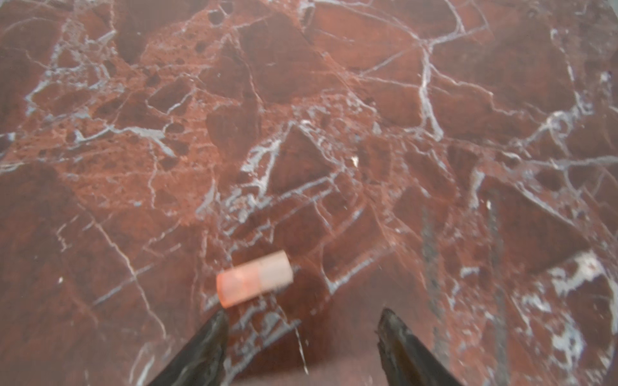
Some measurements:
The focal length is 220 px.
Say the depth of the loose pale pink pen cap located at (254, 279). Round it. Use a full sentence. In this image, the depth of the loose pale pink pen cap located at (254, 279) is roughly 11 centimeters.
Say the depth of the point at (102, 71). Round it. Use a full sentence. In this image, the depth of the point at (102, 71) is roughly 13 centimeters.
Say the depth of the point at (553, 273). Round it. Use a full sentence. In this image, the depth of the point at (553, 273) is roughly 16 centimeters.
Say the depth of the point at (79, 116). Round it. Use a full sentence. In this image, the depth of the point at (79, 116) is roughly 12 centimeters.
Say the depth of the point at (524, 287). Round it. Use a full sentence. In this image, the depth of the point at (524, 287) is roughly 15 centimeters.
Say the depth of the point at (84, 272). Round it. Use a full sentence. In this image, the depth of the point at (84, 272) is roughly 10 centimeters.
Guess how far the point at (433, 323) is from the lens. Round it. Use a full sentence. The camera is separated from the point at (433, 323) by 13 centimeters.
